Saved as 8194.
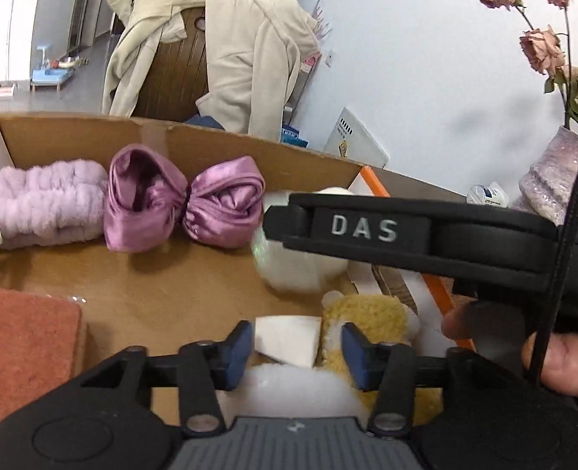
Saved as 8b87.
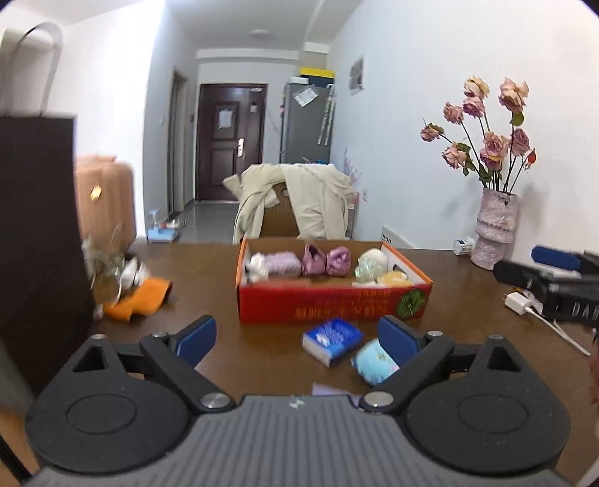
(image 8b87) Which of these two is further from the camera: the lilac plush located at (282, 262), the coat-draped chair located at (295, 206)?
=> The coat-draped chair.
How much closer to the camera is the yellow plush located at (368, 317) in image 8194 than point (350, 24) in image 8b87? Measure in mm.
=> 1883 mm.
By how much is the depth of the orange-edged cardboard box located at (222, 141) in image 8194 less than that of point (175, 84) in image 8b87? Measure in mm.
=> 2801 mm.
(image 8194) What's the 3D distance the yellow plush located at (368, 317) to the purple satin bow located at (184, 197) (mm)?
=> 139 mm.
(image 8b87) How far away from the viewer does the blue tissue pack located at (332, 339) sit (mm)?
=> 352 mm.
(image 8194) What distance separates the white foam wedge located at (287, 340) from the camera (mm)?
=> 168 mm.
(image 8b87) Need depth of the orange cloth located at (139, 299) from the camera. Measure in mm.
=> 417 mm.
